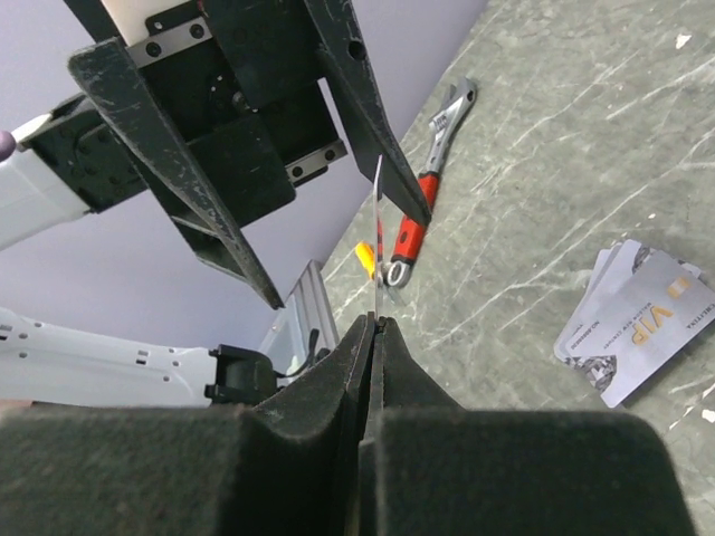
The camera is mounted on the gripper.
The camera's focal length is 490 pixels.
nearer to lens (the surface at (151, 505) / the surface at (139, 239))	the surface at (151, 505)
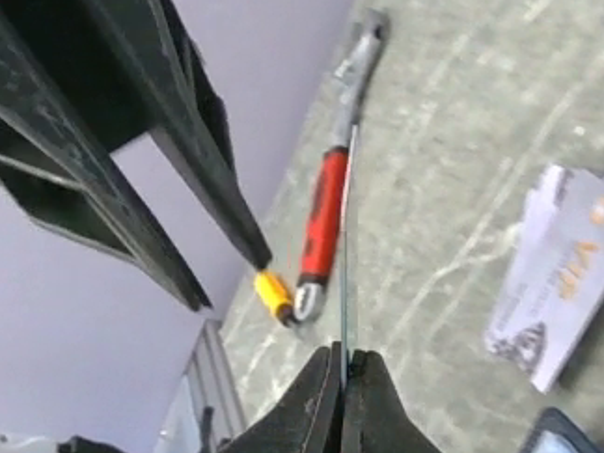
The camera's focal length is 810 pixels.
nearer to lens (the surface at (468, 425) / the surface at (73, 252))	the surface at (468, 425)
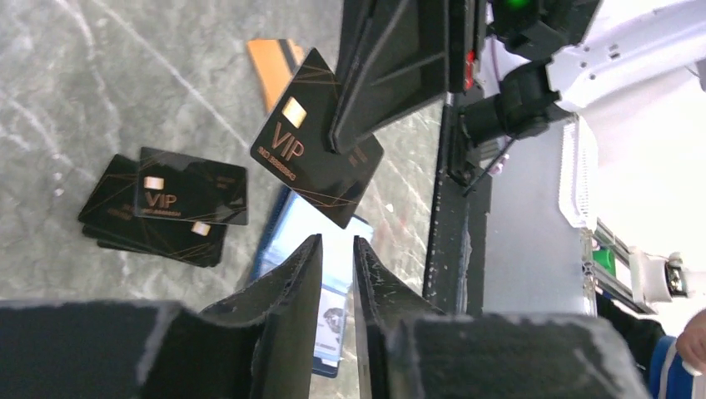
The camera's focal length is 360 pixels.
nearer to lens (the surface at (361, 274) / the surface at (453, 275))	the surface at (361, 274)
